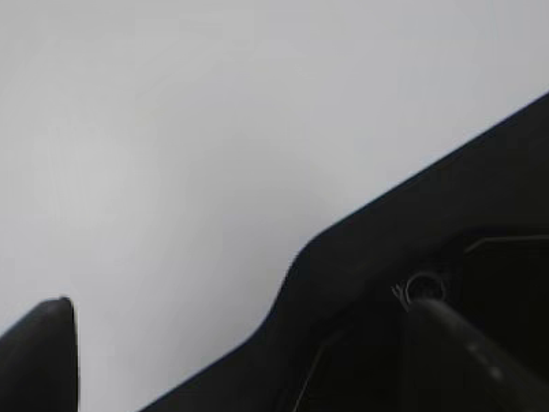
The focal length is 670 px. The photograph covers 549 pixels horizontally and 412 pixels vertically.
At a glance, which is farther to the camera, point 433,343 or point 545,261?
point 545,261

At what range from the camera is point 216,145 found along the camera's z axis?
0.332 m

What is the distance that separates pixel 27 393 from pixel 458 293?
0.962m

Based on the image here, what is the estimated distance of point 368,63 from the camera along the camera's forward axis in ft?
1.127

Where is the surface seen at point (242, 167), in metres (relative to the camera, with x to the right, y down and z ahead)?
(-0.016, -0.019, 0.331)

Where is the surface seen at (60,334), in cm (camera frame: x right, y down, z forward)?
(-3.4, 2.1, 10.7)

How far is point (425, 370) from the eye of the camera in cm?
11.0

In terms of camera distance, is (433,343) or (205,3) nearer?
(433,343)

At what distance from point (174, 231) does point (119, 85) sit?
80 mm

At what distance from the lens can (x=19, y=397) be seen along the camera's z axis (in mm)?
92

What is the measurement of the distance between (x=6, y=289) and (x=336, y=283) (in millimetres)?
759

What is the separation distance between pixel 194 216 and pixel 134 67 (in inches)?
3.26

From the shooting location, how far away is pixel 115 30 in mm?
337

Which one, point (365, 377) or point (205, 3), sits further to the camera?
point (365, 377)

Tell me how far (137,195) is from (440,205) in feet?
2.655

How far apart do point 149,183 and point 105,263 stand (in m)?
0.044

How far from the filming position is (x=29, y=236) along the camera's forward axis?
1.043ft

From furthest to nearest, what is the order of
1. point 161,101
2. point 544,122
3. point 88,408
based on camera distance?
point 544,122
point 161,101
point 88,408

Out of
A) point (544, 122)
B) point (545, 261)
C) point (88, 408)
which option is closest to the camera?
point (88, 408)

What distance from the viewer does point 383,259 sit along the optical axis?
1048mm

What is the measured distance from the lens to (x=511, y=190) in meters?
1.079

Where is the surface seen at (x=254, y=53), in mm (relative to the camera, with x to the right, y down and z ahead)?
(-10, -78, 340)

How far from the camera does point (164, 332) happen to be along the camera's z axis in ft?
1.038
